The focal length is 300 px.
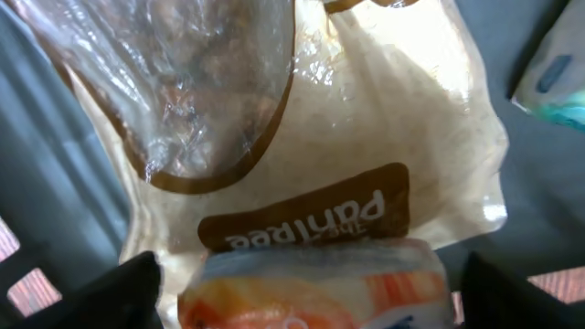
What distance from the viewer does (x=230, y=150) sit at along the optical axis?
0.094 metres

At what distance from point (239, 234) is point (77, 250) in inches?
3.29

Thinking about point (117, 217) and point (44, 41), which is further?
point (117, 217)

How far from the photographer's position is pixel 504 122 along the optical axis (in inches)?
4.44

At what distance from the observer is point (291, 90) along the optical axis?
0.278ft

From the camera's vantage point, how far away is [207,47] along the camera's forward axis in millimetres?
86

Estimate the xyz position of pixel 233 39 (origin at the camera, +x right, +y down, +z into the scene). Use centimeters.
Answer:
(-1.7, -3.6, 8.4)

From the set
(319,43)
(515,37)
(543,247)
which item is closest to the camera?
(319,43)

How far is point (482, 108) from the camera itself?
0.101m

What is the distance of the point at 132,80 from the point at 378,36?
0.077 meters

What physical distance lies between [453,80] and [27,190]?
0.536 feet

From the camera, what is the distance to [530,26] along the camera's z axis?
0.101m

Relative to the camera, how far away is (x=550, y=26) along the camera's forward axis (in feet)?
0.330

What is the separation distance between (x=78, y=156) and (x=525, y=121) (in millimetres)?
178

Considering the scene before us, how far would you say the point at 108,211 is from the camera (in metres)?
0.130

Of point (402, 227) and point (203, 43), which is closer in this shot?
point (203, 43)

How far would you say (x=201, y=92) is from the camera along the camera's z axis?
9.0 cm

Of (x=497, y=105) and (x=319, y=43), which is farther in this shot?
(x=497, y=105)

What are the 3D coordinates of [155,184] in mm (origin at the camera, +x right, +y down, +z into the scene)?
(-49, 7, 106)

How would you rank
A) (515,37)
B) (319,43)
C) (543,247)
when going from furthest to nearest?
(543,247) → (515,37) → (319,43)

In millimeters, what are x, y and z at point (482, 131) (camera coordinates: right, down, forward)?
(66, -12, 104)

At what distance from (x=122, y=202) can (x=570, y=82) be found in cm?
16.6
